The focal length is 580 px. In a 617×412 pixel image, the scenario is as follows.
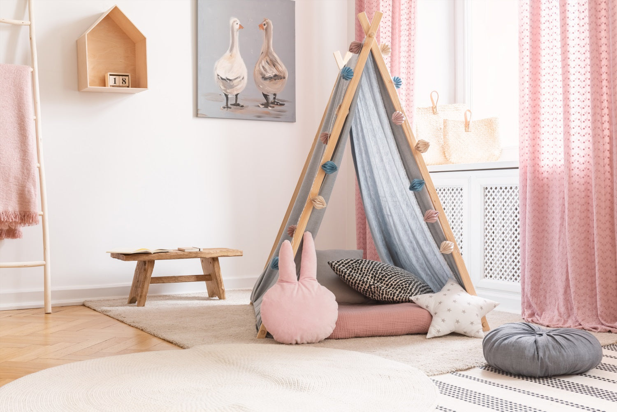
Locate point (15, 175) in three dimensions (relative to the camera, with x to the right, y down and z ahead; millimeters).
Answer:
(-1517, -159, 3016)

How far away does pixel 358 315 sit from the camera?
236cm

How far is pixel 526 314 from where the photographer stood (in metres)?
2.78

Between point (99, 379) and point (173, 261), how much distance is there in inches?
76.2

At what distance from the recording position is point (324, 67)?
4.16 m

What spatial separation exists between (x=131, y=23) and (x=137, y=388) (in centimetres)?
236

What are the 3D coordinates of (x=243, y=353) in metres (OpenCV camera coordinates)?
(-0.23, 0.51, 2.02)

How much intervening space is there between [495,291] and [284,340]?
4.76 ft

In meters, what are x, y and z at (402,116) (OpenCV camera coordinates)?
(0.40, -0.38, 2.50)

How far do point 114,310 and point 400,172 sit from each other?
5.31 ft

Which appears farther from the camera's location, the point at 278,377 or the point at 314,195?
the point at 314,195

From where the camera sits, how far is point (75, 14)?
11.0 ft

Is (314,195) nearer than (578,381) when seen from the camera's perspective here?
No

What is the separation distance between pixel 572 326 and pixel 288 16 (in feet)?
8.73

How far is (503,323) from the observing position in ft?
8.79

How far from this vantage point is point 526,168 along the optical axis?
9.29 feet

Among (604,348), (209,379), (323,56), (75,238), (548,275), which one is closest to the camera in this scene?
(209,379)

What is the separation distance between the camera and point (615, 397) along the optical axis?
1616 mm

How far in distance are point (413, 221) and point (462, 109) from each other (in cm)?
110

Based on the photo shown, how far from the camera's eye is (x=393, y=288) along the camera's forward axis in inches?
102

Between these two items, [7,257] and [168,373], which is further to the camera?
[7,257]

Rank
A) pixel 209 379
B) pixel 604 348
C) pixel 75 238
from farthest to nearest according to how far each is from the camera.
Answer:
pixel 75 238
pixel 604 348
pixel 209 379

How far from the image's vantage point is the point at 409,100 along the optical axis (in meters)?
3.55
